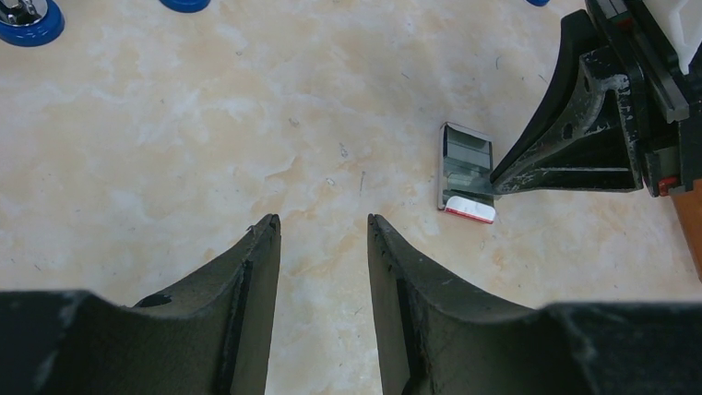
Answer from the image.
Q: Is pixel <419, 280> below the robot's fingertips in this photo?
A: Yep.
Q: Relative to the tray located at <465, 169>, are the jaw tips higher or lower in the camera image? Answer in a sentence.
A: In the camera image, the jaw tips appear lower than the tray located at <465, 169>.
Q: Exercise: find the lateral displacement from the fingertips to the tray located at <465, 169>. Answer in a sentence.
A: The left-right offset of the tray located at <465, 169> with respect to the end effector is 101 millimetres to the right.
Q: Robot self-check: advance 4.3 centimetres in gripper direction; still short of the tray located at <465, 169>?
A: yep
